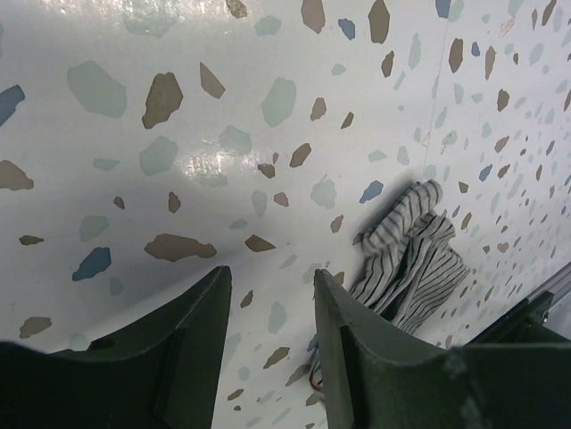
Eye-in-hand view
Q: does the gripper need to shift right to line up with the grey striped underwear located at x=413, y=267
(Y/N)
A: Y
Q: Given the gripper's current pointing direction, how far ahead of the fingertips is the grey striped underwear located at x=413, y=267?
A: 0.047 metres
